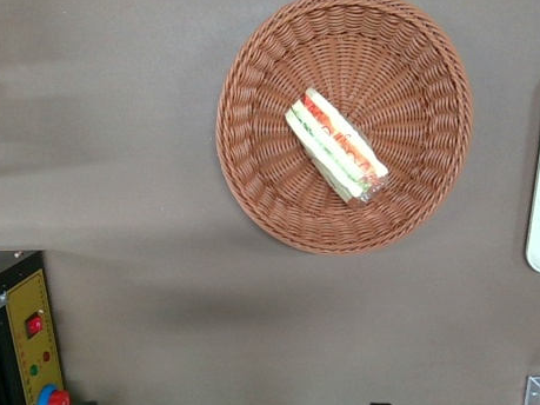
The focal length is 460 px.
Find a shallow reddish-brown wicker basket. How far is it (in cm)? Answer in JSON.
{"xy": [421, 165], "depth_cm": 56.9}
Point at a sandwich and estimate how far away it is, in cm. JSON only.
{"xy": [335, 146], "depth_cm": 49.5}
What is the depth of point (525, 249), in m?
0.622
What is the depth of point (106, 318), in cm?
64.9
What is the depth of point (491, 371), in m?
0.681
